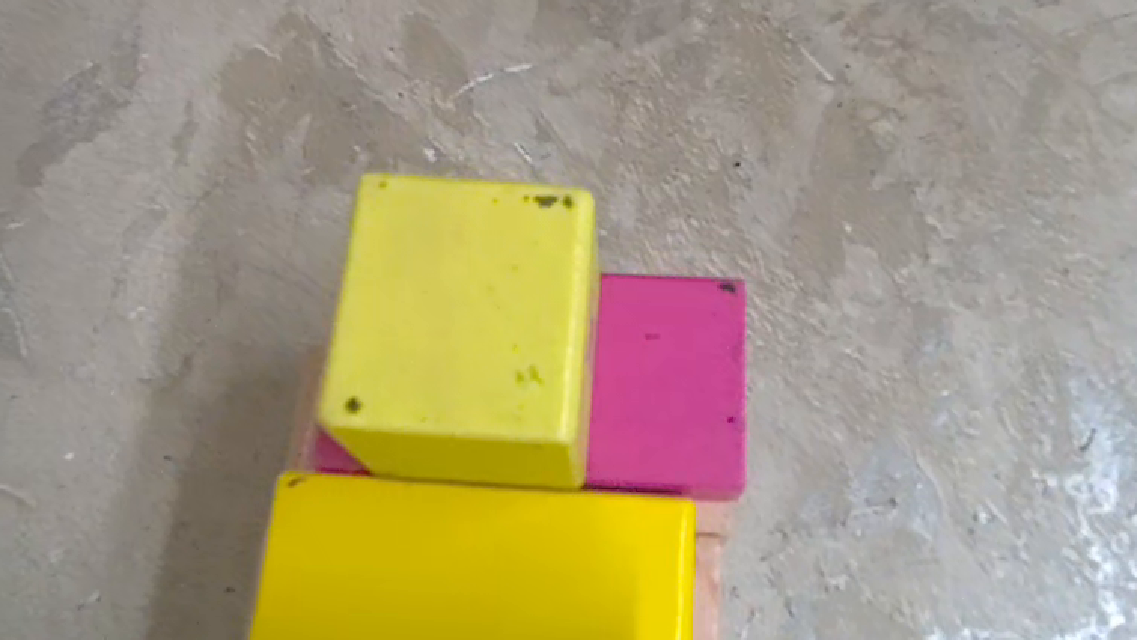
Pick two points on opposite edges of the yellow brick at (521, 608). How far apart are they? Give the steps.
Actual size: about 5.8 cm
Edge pixels: (258, 591), (690, 619)
Size in pixels = sqrt((690 - 258)^2 + (619 - 591)^2) = 433 px
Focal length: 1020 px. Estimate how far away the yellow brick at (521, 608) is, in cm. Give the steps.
Distance = focal length * actual size / size in pixels = 1020 * 5.8 / 433 = 13.7 cm
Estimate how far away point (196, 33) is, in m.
0.22
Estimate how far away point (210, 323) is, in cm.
19.5
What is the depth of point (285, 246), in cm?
20.1
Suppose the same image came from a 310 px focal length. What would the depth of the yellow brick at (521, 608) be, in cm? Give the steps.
Distance = focal length * actual size / size in pixels = 310 * 5.8 / 433 = 4.2 cm
